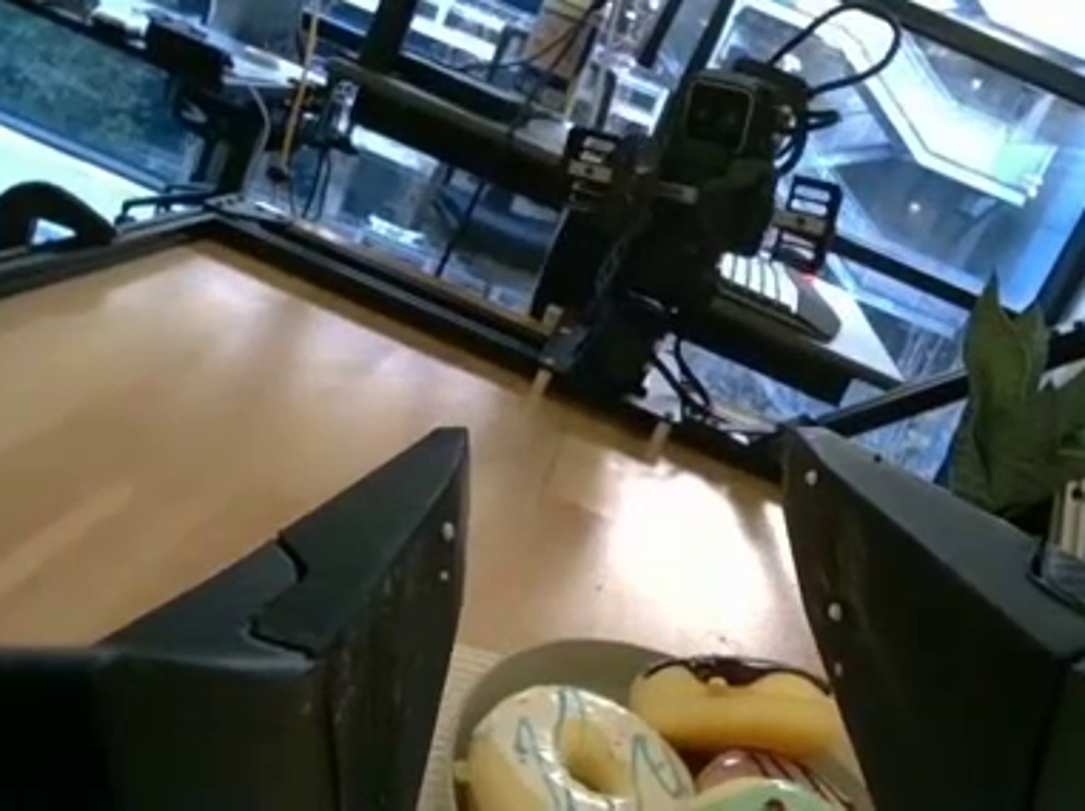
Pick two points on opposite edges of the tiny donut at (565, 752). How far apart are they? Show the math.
Physical size ≈ 7.4 cm
Opposite edges: (471, 748), (670, 748)
Size in pixels = 670 − 471 = 199 px
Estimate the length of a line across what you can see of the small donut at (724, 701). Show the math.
Physical size ≈ 3.2 cm
Opposite edges: (735, 745), (741, 657)
Size in pixels = √((741 − 735)² + (745 − 657)²) = 88 px
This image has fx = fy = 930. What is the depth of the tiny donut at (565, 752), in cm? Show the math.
Depth = focal length × physical size ÷ size in pixels = 930 × 7.4 ÷ 199 = 34.6 cm
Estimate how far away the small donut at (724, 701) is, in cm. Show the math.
Depth = focal length × physical size ÷ size in pixels = 930 × 3.2 ÷ 88 = 33.8 cm
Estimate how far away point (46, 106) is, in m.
2.871
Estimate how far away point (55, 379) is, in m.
0.472
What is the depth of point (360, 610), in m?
0.065
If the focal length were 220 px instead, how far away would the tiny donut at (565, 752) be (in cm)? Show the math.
Depth = focal length × physical size ÷ size in pixels = 220 × 7.4 ÷ 199 = 8.2 cm
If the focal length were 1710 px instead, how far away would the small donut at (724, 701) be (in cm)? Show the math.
Depth = focal length × physical size ÷ size in pixels = 1710 × 3.2 ÷ 88 = 62.2 cm
